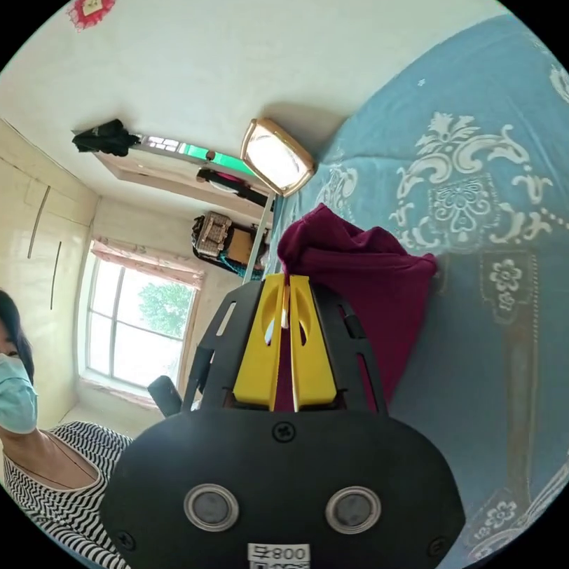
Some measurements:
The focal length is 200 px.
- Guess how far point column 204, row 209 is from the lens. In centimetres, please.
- 240.5 cm
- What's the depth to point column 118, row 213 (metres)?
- 2.588 m
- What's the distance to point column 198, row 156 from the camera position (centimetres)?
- 111.5 cm
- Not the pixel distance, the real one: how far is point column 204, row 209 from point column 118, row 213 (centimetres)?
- 189.9 cm
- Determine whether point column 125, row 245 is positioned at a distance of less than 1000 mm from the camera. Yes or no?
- no
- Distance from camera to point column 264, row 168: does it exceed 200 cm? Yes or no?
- no
